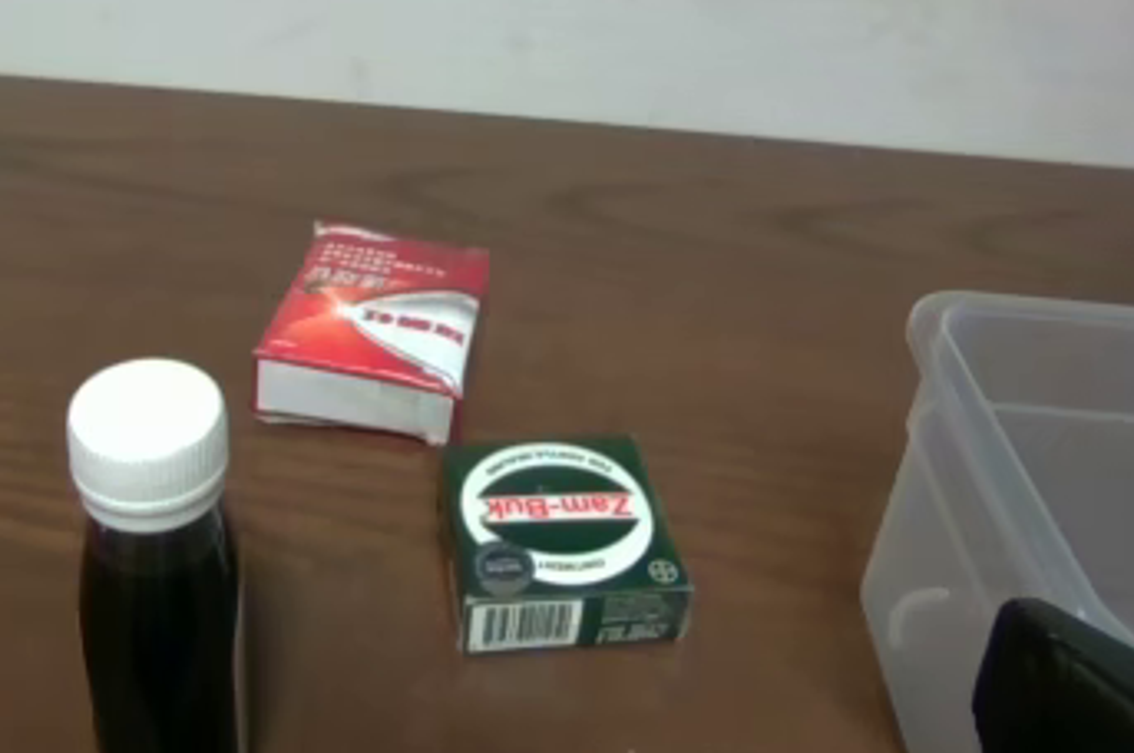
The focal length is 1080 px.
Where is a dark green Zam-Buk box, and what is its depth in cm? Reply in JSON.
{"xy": [563, 556], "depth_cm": 29.5}
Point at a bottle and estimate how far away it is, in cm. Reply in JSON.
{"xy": [160, 599], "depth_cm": 20.8}
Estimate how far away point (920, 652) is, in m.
0.274
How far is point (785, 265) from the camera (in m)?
0.494
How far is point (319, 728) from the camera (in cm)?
27.3
